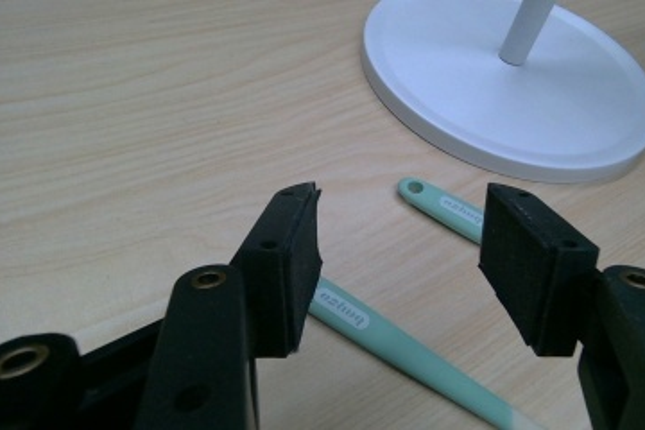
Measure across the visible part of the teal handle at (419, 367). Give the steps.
Real span ≈ 1.2 cm
Edge pixels: (413, 377), (431, 351)
Apparent span = √((431 - 413)² + (377 - 351)²) = 32 px
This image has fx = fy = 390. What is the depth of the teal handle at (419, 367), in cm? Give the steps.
Distance = focal length × real span / apparent span = 390 × 1.2 / 32 = 14.6 cm
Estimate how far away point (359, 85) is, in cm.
24.7
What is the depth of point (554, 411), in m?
0.151
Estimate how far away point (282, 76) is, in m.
0.240
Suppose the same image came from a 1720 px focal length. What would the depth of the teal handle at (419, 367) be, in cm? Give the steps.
Distance = focal length × real span / apparent span = 1720 × 1.2 / 32 = 64.5 cm
